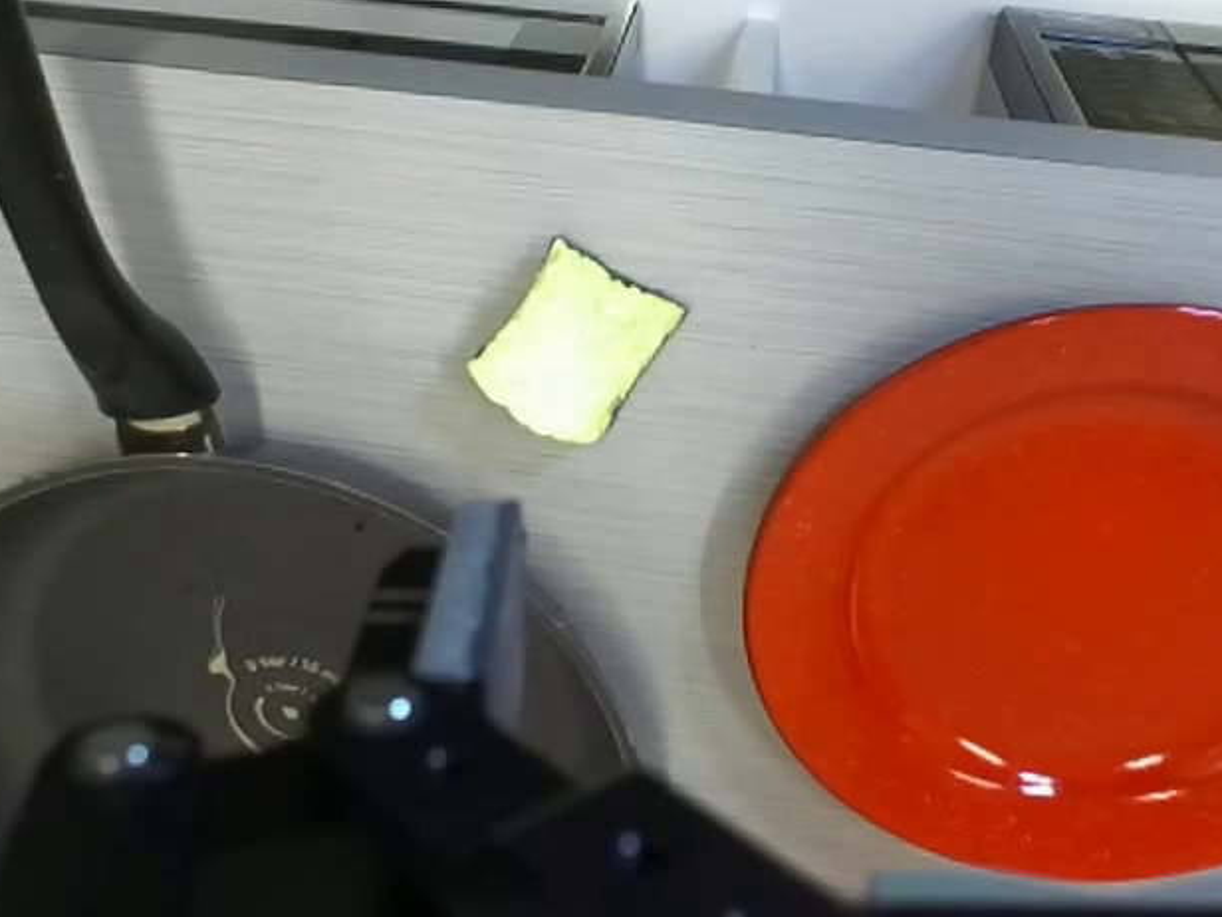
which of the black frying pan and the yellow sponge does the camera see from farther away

The black frying pan.

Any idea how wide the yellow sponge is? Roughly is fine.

Roughly 2in.

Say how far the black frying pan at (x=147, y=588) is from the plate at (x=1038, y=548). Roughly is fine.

Roughly 14in.

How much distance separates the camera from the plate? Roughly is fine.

Roughly 21in.

